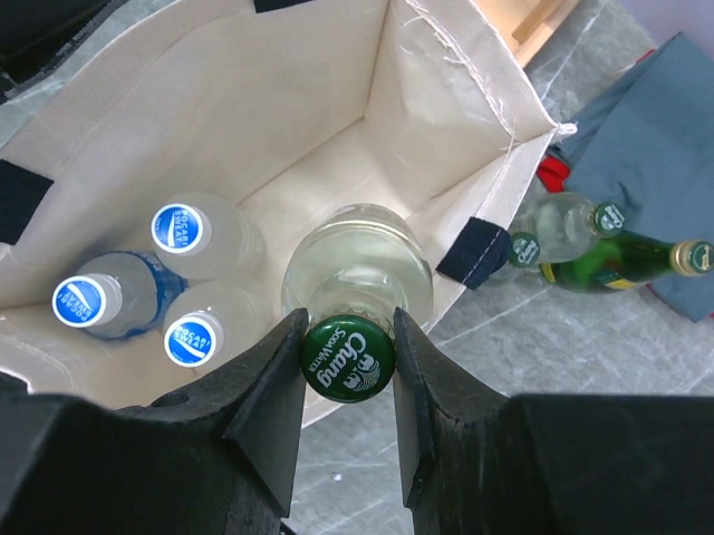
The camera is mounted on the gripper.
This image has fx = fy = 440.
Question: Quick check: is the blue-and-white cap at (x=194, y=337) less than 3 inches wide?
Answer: Yes

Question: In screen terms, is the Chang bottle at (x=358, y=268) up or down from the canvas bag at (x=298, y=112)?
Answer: down

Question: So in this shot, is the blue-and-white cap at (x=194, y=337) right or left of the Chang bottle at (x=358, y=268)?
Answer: left

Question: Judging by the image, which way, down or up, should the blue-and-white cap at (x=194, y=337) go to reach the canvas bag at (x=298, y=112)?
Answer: up

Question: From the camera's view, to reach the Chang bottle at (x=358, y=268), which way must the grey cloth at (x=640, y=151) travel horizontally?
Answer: left

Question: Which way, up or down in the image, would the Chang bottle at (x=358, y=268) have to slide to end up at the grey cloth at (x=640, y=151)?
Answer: up

